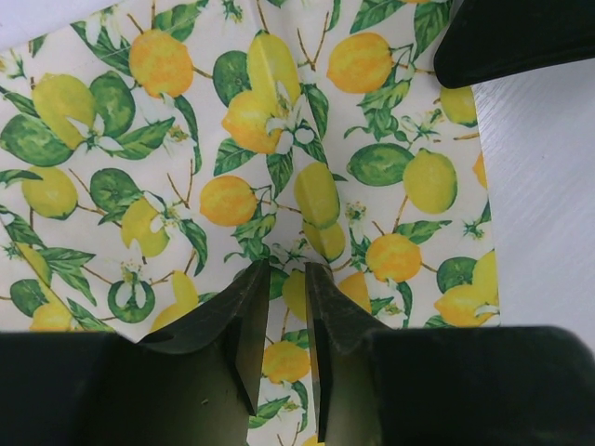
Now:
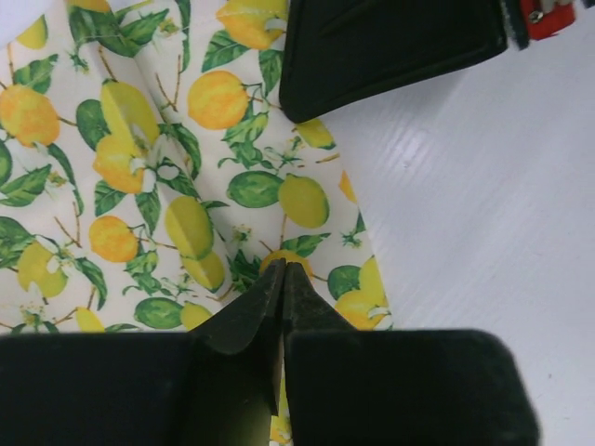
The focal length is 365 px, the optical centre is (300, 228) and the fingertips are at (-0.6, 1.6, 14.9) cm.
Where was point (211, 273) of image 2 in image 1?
[331, 243]
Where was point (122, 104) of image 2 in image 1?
[270, 59]
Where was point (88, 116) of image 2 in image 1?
[228, 69]
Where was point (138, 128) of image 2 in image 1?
[282, 86]
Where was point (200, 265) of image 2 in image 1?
[321, 234]
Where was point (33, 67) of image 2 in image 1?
[176, 11]
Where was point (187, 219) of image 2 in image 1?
[317, 186]
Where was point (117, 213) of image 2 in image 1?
[240, 173]
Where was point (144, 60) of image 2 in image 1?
[287, 13]
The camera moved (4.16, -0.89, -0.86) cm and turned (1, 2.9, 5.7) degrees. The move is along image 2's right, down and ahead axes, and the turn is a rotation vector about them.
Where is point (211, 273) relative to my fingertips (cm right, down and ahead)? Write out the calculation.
In image 1: (331, 243)
Lens distortion: small
Corrected for the turn = (331, 243) rotated by (-1, -2.9, -5.7) degrees = (314, 247)
Parallax in x = 314 − 211 = 103 px
Pixels from centre = 314 − 300 = 14 px
Depth = (focal length × move right − pixels from centre × move ahead) / parallax = (365 × 4.16 − 14 × (-0.86)) / 103 = (1518.4 − (-12.04)) / 103 = 1530.44 / 103 = 14.9 cm
Right of the camera = (x − centre x) × depth / focal length = (211 − 300) × 14.9 / 365 = -3.6 cm
Down from the camera = (y − centre y) × depth / focal length = (273 − 228) × 14.9 / 365 = 1.8 cm
From the fingertips = (right, down, depth) − fingertips = (-3.6, 1.8, 14.9) − (-0.6, 1.6, 14.9) = (-3.0, 0.2, 0.0) cm
Between the fingers? maybe
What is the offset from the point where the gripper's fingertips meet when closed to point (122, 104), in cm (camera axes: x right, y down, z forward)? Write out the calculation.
In image 1: (270, 59)
Lens distortion: small
Corrected for the turn = (270, 59) rotated by (-1, -2.9, -5.7) degrees = (235, 70)
Parallax in x = 235 − 122 = 113 px
Pixels from centre = 235 − 300 = -65 px
Depth = (focal length × move right − pixels from centre × move ahead) / parallax = (365 × 4.16 − (-65) × (-0.86)) / 113 = (1518.4 − 55.9) / 113 = 1462.5 / 113 = 12.9 cm
Right of the camera = (x − centre x) × depth / focal length = (122 − 300) × 12.9 / 365 = -6.3 cm
Down from the camera = (y − centre y) × depth / focal length = (104 − 228) × 12.9 / 365 = -4.4 cm
From the fingertips = (right, down, depth) − fingertips = (-6.3, -4.4, 12.9) − (-0.6, 1.6, 14.9) = (-5.7, -6.0, -2.0) cm
Between the fingers? no
